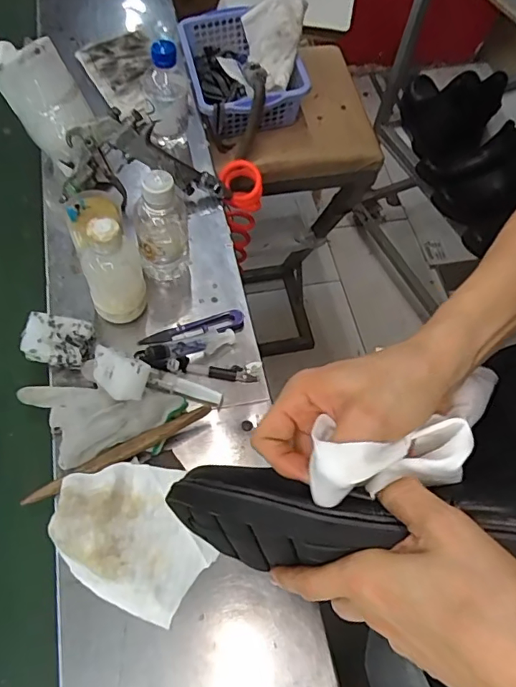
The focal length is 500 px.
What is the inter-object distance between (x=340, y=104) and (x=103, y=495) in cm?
72.4

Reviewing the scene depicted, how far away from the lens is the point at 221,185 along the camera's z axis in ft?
2.158

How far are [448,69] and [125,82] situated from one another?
7.003 ft

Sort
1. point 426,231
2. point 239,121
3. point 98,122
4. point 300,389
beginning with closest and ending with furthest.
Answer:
1. point 300,389
2. point 98,122
3. point 239,121
4. point 426,231

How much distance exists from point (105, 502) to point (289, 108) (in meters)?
0.631

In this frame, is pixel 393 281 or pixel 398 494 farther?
pixel 393 281

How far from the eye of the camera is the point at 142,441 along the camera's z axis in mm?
476

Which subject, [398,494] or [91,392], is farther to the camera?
[91,392]

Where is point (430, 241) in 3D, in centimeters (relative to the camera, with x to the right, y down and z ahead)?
(57.2, -33.8, 172.9)

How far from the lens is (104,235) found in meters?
0.456

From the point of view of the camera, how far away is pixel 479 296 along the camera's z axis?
0.997 feet

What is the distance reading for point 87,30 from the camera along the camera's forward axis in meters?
0.874

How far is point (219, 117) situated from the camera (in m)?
0.742

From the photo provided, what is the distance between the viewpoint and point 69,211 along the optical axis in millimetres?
563

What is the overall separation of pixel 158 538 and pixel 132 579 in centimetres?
4.0

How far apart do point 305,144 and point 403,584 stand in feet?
2.408

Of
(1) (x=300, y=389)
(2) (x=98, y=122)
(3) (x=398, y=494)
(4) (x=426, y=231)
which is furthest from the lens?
(4) (x=426, y=231)

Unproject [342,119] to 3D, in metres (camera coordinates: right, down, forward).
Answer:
(0.136, -0.366, 0.843)

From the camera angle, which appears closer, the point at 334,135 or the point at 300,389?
the point at 300,389

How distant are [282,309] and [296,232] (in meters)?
0.422

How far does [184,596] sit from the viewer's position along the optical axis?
0.437 meters

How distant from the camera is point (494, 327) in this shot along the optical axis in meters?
0.301

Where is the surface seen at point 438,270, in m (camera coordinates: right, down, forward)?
(0.587, -0.237, 1.688)
